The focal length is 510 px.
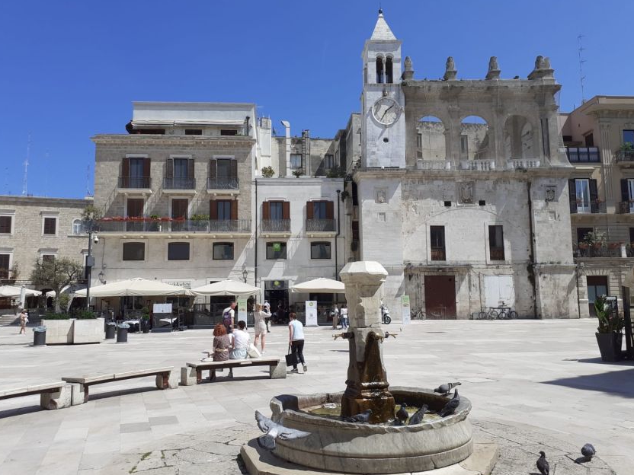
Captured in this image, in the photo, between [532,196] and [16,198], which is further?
[16,198]

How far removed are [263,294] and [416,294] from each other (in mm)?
9878

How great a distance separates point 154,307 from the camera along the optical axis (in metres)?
27.6

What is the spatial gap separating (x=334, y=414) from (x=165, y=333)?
21359 millimetres

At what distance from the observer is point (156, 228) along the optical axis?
108 ft

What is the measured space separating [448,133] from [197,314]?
65.4ft

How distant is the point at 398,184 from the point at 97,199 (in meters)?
19.7

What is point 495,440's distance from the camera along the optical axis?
572cm

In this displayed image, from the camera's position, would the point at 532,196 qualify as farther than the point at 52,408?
Yes

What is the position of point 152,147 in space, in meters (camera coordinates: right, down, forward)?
(-10.94, -6.02, 33.78)

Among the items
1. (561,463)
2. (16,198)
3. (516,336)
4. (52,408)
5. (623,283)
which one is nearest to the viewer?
(561,463)

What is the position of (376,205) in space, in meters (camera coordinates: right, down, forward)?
(3.78, -2.02, 32.42)

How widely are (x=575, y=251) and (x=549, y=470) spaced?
33717mm

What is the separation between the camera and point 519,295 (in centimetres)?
3261

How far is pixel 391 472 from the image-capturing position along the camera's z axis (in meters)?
4.41

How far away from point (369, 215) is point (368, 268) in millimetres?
26714

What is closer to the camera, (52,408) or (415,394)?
(415,394)

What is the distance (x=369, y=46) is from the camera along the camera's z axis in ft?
111

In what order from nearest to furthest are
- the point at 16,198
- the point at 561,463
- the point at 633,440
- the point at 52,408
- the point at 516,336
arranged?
the point at 561,463 < the point at 633,440 < the point at 52,408 < the point at 516,336 < the point at 16,198

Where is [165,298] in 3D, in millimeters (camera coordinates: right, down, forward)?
(-9735, 3899, 32592)

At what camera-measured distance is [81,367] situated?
495 inches

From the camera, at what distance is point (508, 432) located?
6.04m

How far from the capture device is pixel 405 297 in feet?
92.7
